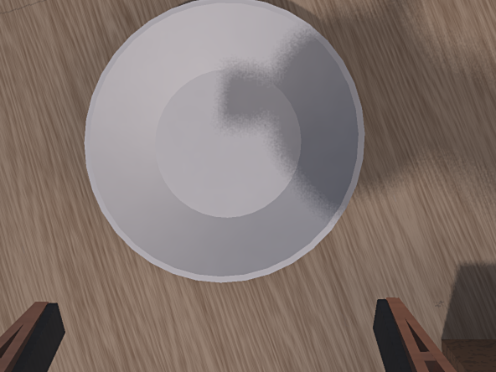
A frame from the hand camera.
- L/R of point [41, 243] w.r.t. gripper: Left.
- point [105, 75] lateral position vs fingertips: Left 7 centimetres.
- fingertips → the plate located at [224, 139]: 15 centimetres.
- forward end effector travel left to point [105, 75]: 16 centimetres.
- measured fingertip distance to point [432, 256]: 16 centimetres.
